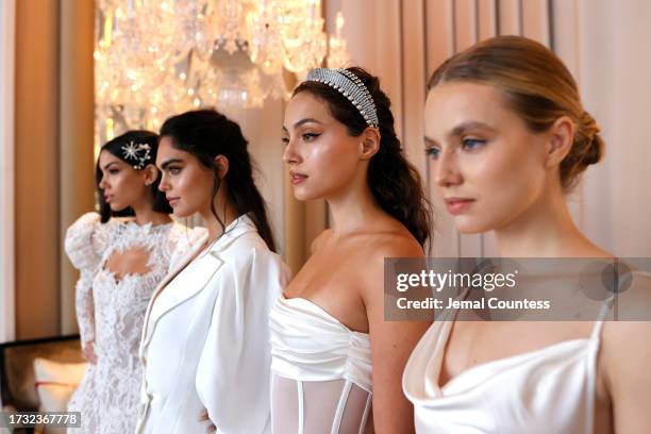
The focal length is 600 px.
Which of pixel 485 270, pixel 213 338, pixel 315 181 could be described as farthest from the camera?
pixel 213 338

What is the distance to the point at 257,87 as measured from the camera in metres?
3.52

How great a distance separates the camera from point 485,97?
0.91 meters

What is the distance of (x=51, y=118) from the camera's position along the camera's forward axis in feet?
11.0

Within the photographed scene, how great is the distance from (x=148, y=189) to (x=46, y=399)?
4.08 ft

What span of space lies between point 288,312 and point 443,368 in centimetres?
47

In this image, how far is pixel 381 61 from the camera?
9.02 feet

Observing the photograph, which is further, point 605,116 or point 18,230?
point 18,230

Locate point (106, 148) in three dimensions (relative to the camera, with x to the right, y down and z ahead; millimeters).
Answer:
(-992, -311, 2725)

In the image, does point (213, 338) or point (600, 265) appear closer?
point (600, 265)

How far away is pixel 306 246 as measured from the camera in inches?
150

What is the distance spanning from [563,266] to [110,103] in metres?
3.38

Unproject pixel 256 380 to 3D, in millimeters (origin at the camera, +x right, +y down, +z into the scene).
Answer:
(-209, 497, 1827)

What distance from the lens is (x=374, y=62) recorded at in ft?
9.26

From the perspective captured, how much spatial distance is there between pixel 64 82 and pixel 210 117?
1683 millimetres

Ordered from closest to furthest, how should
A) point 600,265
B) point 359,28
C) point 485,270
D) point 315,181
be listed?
point 600,265 < point 485,270 < point 315,181 < point 359,28

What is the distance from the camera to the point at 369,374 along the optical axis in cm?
130

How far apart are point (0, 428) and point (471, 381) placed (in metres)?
2.91

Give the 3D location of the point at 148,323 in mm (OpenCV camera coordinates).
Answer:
(-597, 360, 2023)

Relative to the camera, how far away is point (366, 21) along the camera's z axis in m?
2.88

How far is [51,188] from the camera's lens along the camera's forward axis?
11.0ft

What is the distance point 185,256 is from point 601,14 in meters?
1.55

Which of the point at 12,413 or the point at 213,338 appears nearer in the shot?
the point at 213,338
